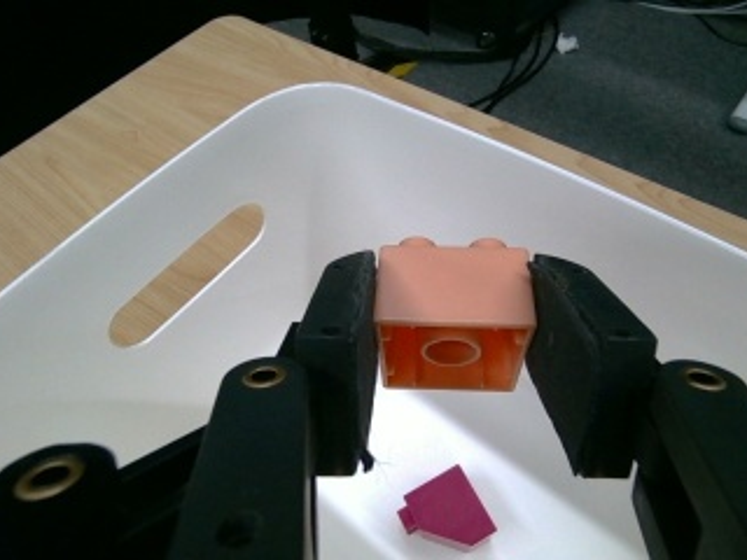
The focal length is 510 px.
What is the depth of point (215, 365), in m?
0.254
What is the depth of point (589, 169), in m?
0.373
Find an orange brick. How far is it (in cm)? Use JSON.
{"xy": [454, 313], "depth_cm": 9.9}
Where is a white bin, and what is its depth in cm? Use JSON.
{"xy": [103, 234], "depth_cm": 17.8}
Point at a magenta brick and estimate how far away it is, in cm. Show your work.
Position in the image: (447, 509)
Opposite edges: (420, 531), (476, 498)
Apparent size = sqrt((476 - 420)^2 + (531 - 498)^2) = 65 px
Real size ≈ 3.1 cm
Depth = focal length * real size / apparent size = 510 * 3.1 / 65 = 24.3 cm
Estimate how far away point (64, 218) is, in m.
0.380
